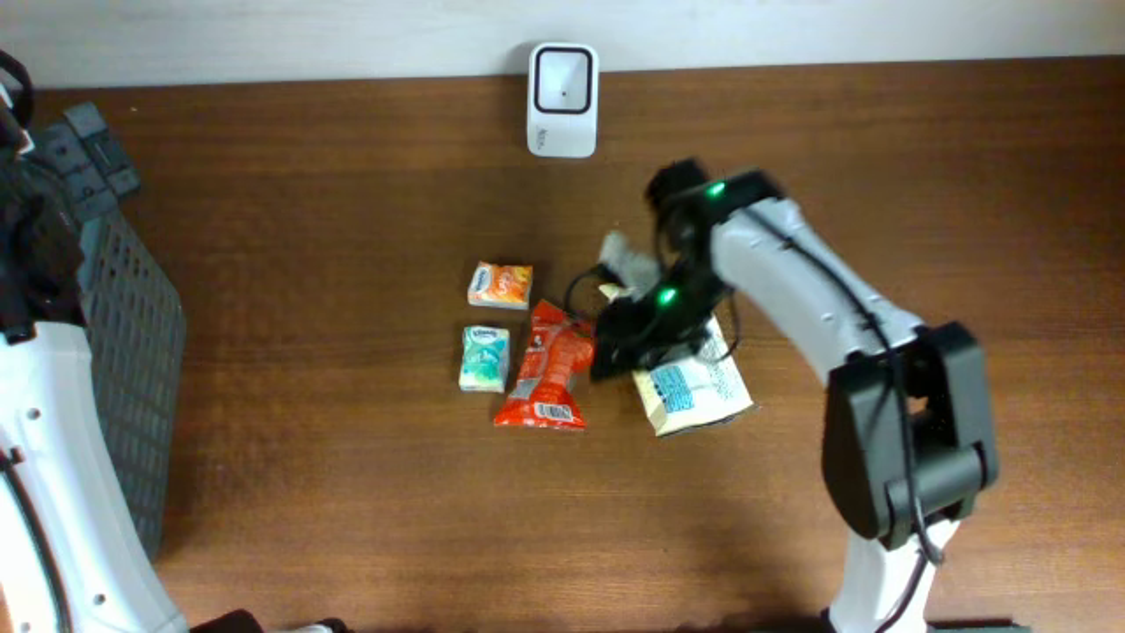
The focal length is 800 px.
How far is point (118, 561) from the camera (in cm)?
39.0
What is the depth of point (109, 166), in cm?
57.1
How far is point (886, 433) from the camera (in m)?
0.483
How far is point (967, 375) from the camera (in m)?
0.488
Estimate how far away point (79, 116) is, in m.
0.558
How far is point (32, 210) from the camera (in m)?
0.407
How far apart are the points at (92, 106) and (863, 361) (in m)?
0.545
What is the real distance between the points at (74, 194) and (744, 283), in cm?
48.4
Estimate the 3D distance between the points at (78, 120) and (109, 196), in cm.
5.7
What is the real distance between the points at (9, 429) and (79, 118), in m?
0.275
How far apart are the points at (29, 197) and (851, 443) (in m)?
0.488
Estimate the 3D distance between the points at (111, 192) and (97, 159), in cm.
2.9
